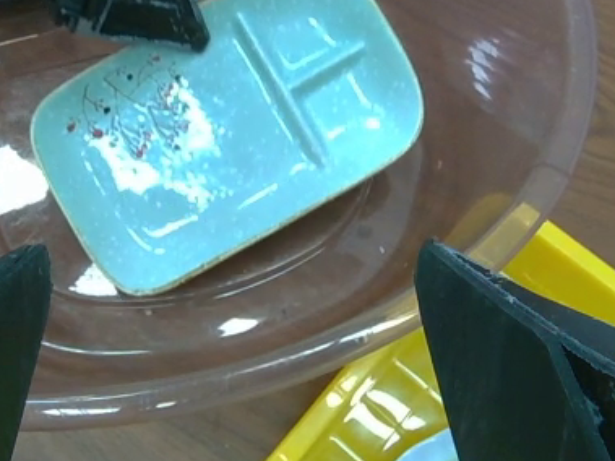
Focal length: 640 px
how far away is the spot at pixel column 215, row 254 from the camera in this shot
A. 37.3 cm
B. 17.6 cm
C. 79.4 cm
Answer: A.
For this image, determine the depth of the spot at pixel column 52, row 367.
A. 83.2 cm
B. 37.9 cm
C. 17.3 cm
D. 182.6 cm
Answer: B.
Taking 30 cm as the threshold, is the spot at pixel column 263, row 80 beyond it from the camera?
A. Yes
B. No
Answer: A.
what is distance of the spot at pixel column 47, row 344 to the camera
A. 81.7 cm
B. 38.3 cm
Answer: B.
